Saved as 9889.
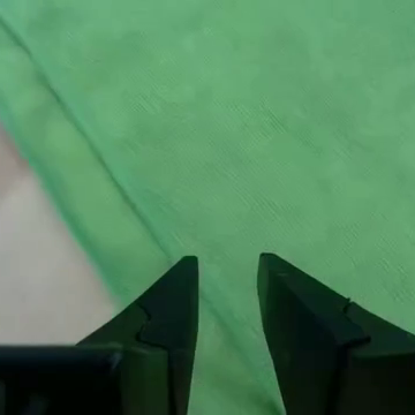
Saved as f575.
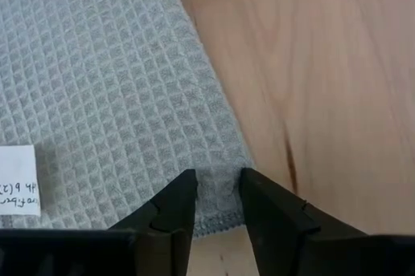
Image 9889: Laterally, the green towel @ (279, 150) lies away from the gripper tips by 29mm to the right.
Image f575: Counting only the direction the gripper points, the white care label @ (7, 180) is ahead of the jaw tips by 14mm.
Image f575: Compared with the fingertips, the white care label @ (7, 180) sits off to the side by 102mm to the left.
